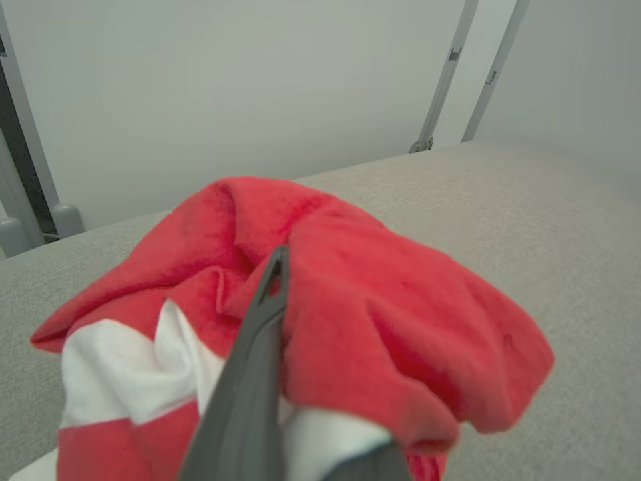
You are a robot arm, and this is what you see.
The distance between the lens and the spot at (396, 177) is 465mm.
The distance between the lens and the spot at (167, 337) is 95mm.
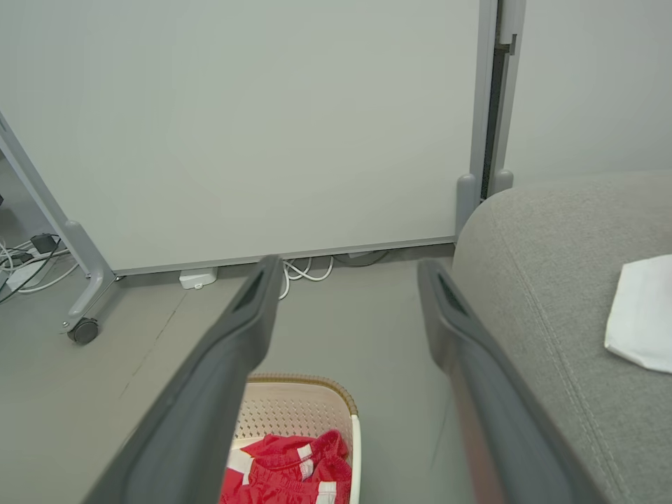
The distance between the lens and the spot at (172, 340) is 812mm.
The distance between the lens and the spot at (458, 229) is 816mm.
